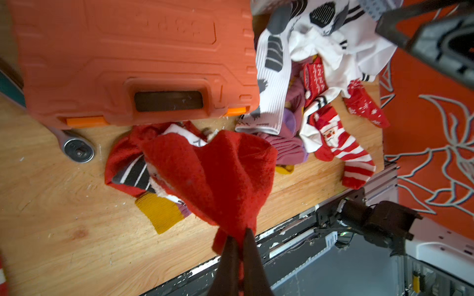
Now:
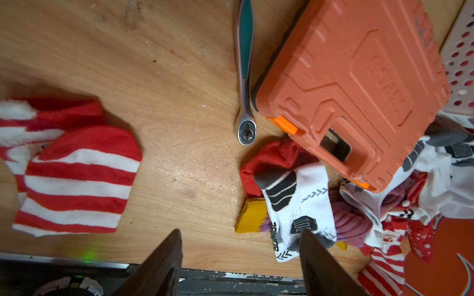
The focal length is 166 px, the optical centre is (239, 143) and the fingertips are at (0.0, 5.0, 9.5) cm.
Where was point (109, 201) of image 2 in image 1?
out of view
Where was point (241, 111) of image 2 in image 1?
[61, 138]
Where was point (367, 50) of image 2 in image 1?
[100, 11]
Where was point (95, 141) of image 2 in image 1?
out of view
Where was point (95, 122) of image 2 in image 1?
out of view
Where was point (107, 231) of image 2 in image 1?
out of view
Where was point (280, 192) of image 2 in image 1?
[139, 176]
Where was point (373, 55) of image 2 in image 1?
[112, 11]
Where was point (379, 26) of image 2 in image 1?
out of view
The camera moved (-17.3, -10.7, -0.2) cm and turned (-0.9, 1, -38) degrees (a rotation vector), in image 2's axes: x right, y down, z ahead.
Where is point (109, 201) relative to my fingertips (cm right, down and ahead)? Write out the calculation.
In image 1: out of view, so can't triangulate
Depth ~ 17.6 cm
Right of the camera ~ -13.8 cm
Down from the camera ~ 5.8 cm
Offset = (right, down, depth) - fingertips = (-13.8, 5.8, 17.6) - (0.0, 5.0, 9.5) = (-13.8, 0.8, 8.1) cm
Between the fingers? no
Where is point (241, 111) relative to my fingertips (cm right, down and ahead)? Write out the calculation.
In image 1: (61, 138)
Lens distortion: small
Without the rotation = (61, 138) rotated by (0.9, -1, 38) degrees = (97, 23)
Shift in x = 97 - 241 = -144 px
Pixels from centre = 97 - 239 = -142 px
Depth = (focal length * move right - pixels from centre * move ahead) / shift = (166 * (-17.3) - (-142) * (-0.2)) / (-144) = (-2871.8 - 28.4) / (-144) = -2900.2 / (-144) = 20.1 cm
Right of the camera ~ 0.3 cm
Down from the camera ~ -3.6 cm
Offset = (right, down, depth) - fingertips = (0.3, -3.6, 20.1) - (0.0, 5.0, 9.5) = (0.3, -8.6, 10.6) cm
Between the fingers? no
